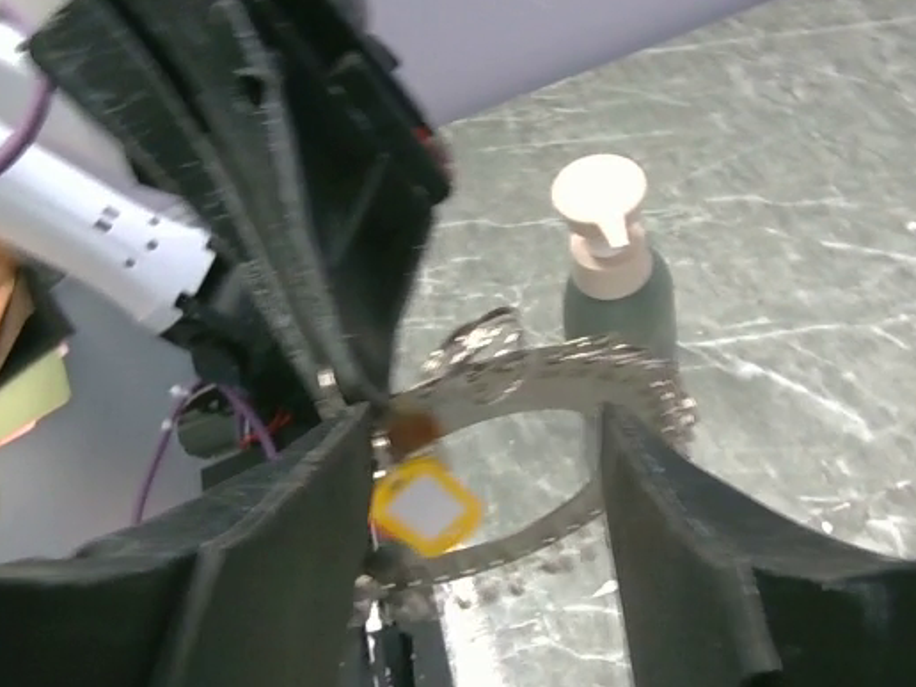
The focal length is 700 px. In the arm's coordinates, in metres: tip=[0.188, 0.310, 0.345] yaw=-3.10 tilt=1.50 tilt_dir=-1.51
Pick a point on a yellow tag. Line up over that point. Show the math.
Yellow tag: at (421, 505)
Spot straight below the gripper: (631, 682)
Gap right in the image ≈ -0.027 m
Gap up in the image ≈ -0.003 m
Image right, in the arm's axes = (cos(yaw), sin(yaw)) = (cos(-3.10), sin(-3.10)) = (-0.999, -0.042)
Image up, in the arm's axes = (-sin(yaw), cos(yaw)) = (0.042, -0.999)
Move = gap right * image right + gap up * image up = -0.027 * (-0.999, -0.042) + (-0.003) * (0.042, -0.999) = (0.027, 0.004) m
Goal = tip + move = (0.188, 0.310) + (0.027, 0.004) = (0.215, 0.314) m
Length of the move = sqrt(0.027^2 + 0.004^2) = 0.027 m
Lined up already (within 0.02 m)? 0.027 >= 0.02, so no
